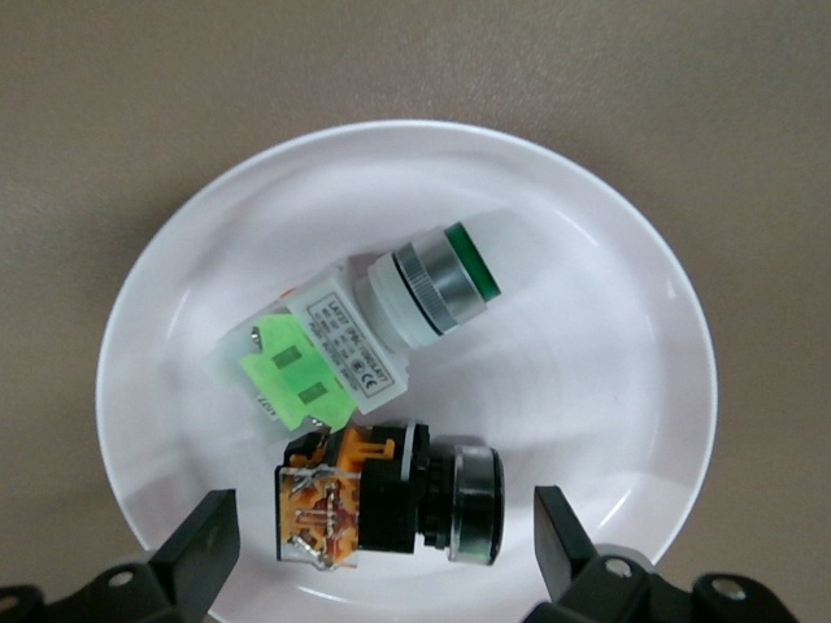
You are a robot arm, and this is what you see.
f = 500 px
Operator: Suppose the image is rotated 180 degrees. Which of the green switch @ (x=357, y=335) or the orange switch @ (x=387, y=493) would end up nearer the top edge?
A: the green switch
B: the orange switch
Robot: B
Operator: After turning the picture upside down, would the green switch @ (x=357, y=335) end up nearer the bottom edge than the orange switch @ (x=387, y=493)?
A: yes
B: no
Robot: A
